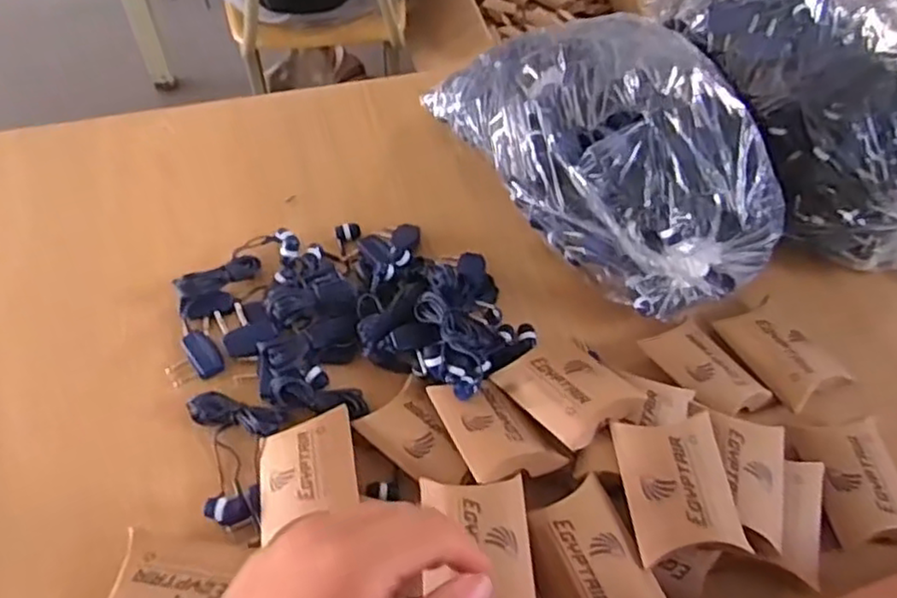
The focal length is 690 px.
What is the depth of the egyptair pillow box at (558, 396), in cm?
40.7
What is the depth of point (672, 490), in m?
0.358
